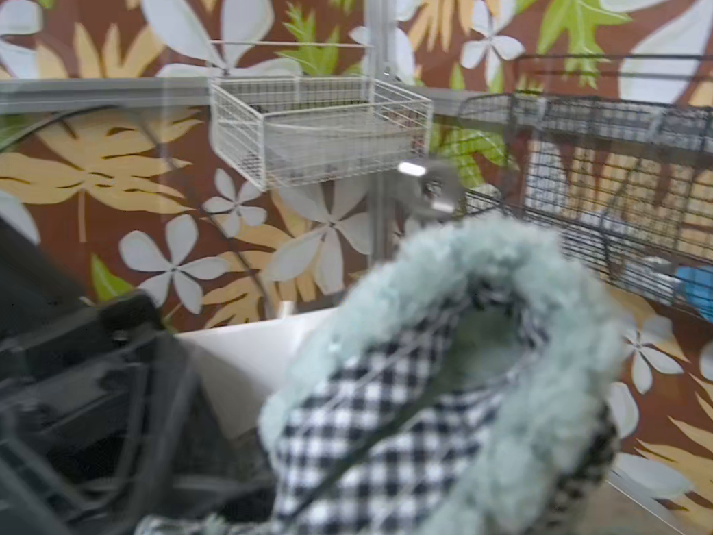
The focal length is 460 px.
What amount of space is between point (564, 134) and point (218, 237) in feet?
1.647

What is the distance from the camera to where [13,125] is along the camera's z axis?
1.830 ft

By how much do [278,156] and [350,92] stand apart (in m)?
0.258

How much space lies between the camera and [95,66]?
58.5cm

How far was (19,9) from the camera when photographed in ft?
1.759

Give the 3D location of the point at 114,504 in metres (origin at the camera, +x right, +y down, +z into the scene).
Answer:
(-0.059, 0.054, 0.112)

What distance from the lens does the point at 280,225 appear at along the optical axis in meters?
0.786

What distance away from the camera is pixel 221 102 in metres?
0.620

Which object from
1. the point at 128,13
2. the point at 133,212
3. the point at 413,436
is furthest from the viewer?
the point at 133,212

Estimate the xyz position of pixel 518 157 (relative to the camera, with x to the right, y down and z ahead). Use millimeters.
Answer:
(215, -131, 610)

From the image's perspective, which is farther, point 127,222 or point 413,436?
point 127,222

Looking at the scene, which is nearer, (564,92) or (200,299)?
(564,92)

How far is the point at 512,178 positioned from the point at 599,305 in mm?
600

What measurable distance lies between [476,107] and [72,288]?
539mm

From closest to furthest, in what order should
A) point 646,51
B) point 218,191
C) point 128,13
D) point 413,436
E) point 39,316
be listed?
point 413,436, point 39,316, point 646,51, point 128,13, point 218,191

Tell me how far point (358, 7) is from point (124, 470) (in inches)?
30.16

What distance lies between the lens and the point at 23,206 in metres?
0.582

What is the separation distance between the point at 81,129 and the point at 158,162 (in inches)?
3.55

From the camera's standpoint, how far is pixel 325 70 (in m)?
0.753

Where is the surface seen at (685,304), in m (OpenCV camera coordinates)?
(0.258, 0.027, 0.342)

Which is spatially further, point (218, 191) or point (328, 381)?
point (218, 191)

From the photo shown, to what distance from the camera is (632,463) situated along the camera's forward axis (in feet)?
1.805

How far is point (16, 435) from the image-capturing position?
13.8cm
